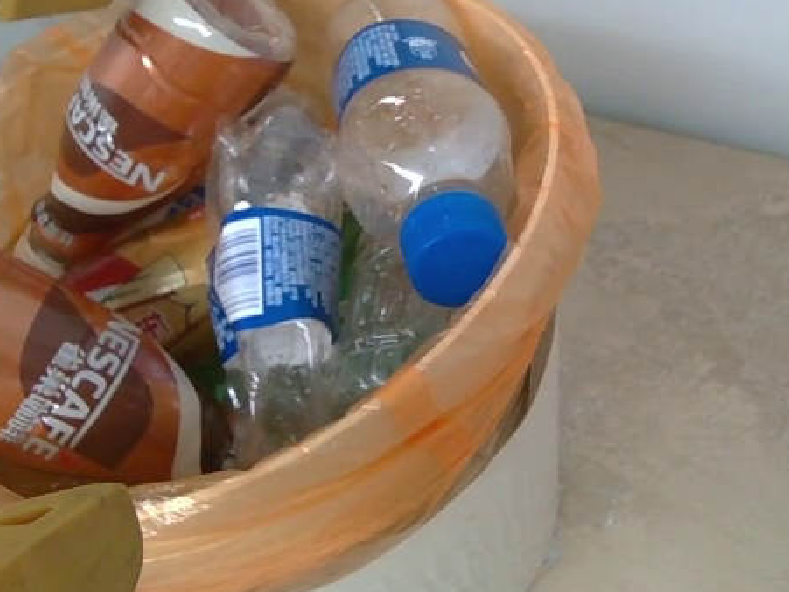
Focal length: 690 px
From the hand's current position, the brown bottle near (37, 379) is to the left.
The along-axis distance from the fingertips to the brown bottle near (37, 379) works out to 9.8 cm.
